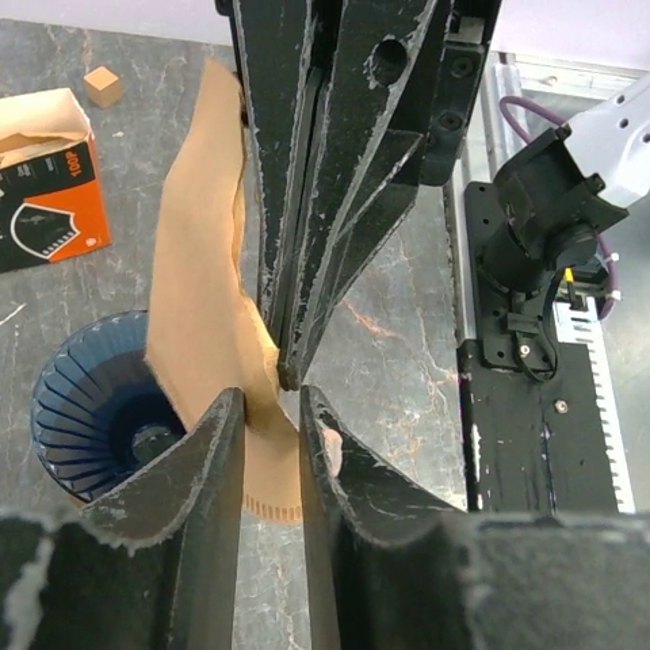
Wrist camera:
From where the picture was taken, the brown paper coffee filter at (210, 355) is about 16 cm away.
